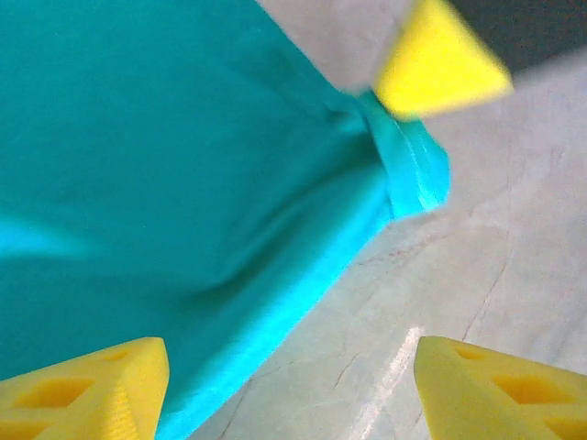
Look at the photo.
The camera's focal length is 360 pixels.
> What is the Euclidean distance between the t-shirt seen at column 165, row 165 and the bare counter seen at column 495, row 238 (millimeters)?
176 millimeters
> In this image, which is closer: the bare counter seen at column 495, row 238 or the t-shirt seen at column 165, row 165?
the t-shirt
> dist the surface at column 216, row 349 to the surface at column 193, row 401 (millimeters)?
18 millimeters
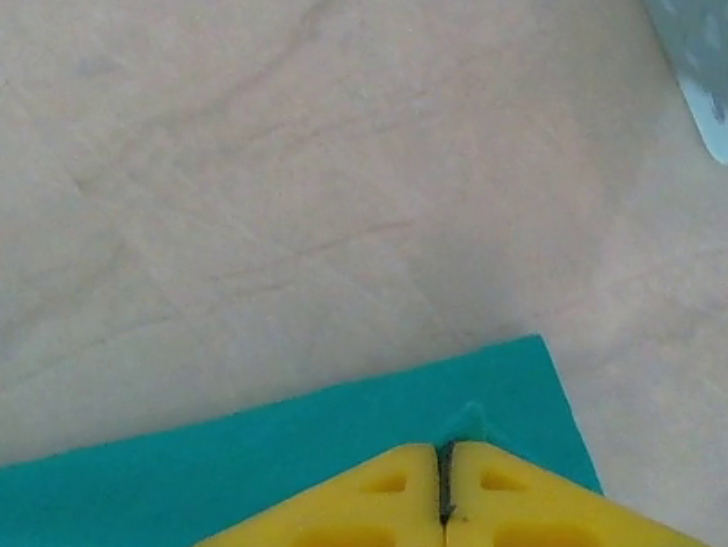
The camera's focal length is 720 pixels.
> What is the Euclidean distance between the shirt seen at column 224, row 506 and the surface at column 491, row 393 (millimeters)?
77 millimeters
> In this image, which is closer: the surface at column 607, row 527 or the surface at column 723, row 355?
the surface at column 607, row 527
> dist the surface at column 373, row 140 to the surface at column 322, row 300 (millimeters)?
46 millimeters
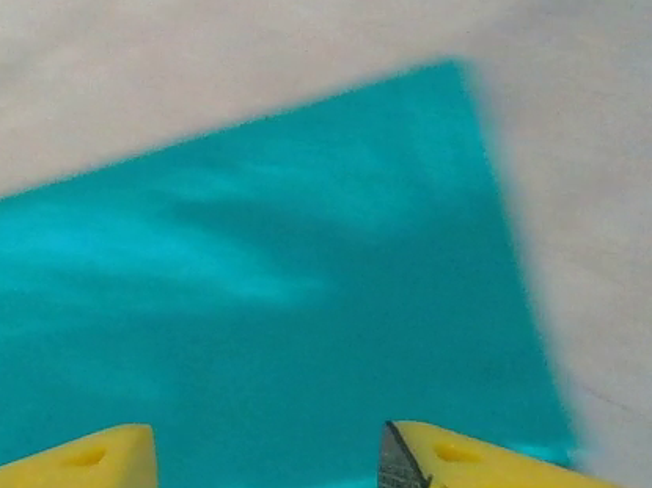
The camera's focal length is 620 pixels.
> What is the Euclidean distance between the t-shirt seen at column 173, row 300 and the surface at column 404, row 146 (millimeters)?
86 millimeters
> dist the surface at column 646, row 163 to the surface at column 596, row 72 (millimeters)?
30 millimeters
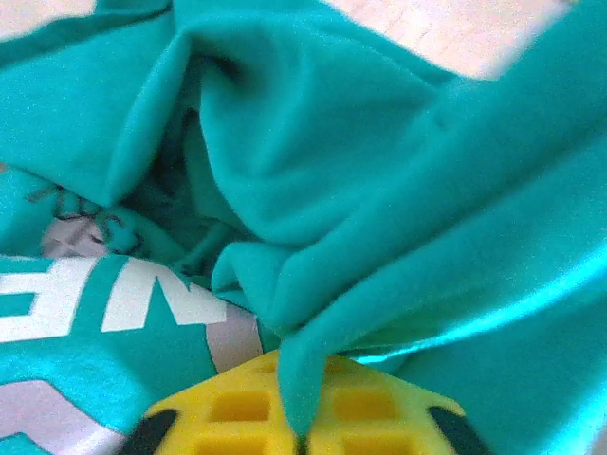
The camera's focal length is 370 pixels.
> What is the Euclidean distance between the surface at column 123, row 384 and the surface at column 58, row 14 (millimeters)?
230 millimeters
> dist the surface at column 67, row 322 to the surface at column 24, row 282 (millimeters)?
19 millimeters
